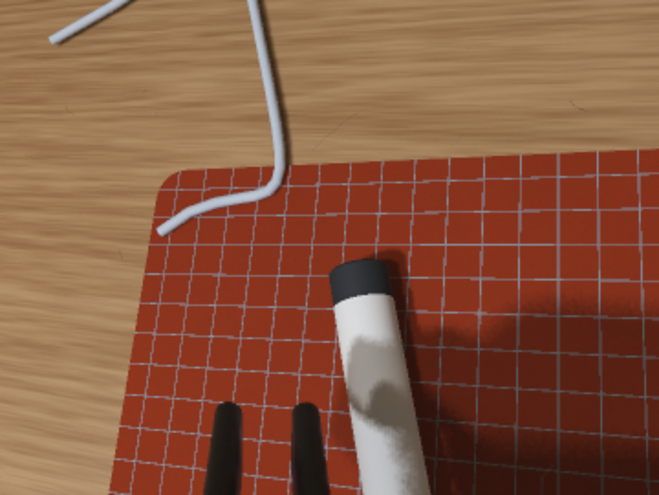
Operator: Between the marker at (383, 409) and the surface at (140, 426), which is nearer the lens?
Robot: The marker at (383, 409)
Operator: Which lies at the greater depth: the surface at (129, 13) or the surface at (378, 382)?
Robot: The surface at (129, 13)
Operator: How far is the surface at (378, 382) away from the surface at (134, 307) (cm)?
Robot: About 9.7 centimeters
